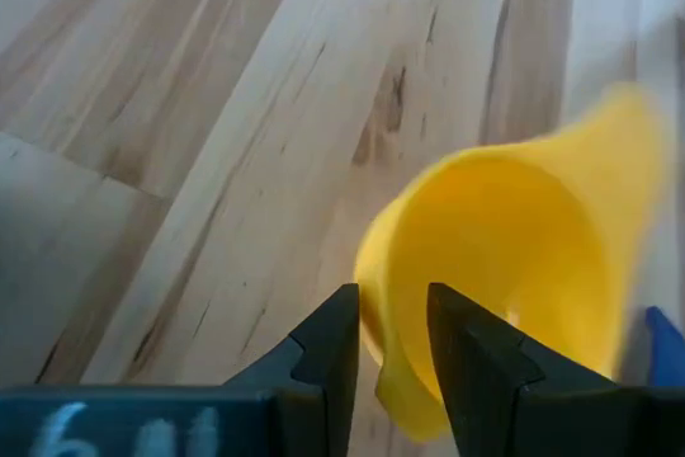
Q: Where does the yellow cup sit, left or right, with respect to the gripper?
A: right
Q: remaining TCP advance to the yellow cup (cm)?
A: ~2.6 cm
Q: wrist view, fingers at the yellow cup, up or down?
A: up
